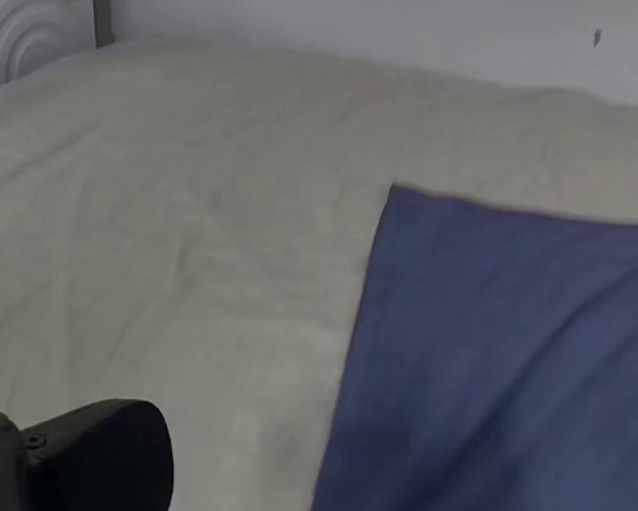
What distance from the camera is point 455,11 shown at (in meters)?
0.968

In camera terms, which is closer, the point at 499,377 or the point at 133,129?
the point at 499,377

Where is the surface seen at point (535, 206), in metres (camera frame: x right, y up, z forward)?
(0.273, 0.057, 0.494)

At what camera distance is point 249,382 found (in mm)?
315

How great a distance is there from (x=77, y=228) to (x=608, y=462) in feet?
1.798

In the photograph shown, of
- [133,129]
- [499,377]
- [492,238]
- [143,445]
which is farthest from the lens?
[133,129]

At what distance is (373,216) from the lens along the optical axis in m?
0.478

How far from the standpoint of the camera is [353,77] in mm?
903

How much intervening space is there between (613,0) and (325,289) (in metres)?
1.098

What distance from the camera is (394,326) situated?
0.355 m

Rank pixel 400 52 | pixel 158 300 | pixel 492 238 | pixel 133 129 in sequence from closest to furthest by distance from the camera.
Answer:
pixel 158 300, pixel 492 238, pixel 133 129, pixel 400 52

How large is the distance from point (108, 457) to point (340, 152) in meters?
0.555

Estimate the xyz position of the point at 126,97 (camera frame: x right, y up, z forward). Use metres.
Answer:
(-0.389, 0.289, 0.762)

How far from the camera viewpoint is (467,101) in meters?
0.810

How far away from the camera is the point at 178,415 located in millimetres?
291

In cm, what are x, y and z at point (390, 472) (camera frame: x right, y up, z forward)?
(4.0, -14.3, 25.8)

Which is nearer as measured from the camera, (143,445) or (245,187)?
(143,445)

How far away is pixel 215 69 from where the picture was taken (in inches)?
35.82

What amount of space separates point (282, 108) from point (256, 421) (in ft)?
1.861

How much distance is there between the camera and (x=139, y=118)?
2.228 ft

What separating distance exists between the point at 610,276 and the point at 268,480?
0.388 meters

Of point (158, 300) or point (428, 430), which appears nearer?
point (428, 430)

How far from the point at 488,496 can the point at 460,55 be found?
1097mm
